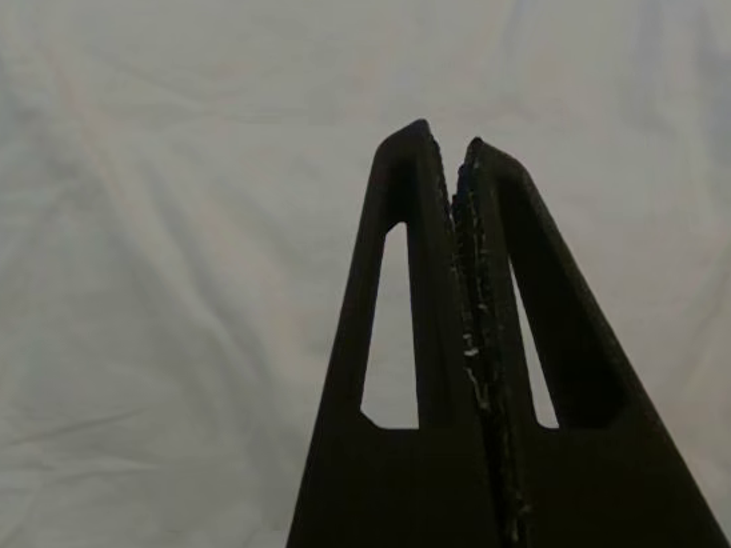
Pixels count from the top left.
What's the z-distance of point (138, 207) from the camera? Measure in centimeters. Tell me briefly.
Point (138, 207) has a depth from the camera of 33.2 cm.
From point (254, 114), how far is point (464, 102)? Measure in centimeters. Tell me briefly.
Straight-line distance, point (254, 114) to point (464, 102): 8.1 cm.
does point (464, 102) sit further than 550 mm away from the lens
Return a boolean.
false
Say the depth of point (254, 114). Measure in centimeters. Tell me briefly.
Point (254, 114) sits 32.9 cm from the camera.
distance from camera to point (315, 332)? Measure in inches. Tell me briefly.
In camera coordinates, point (315, 332) has a depth of 12.6 in.
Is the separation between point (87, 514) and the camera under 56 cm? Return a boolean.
true
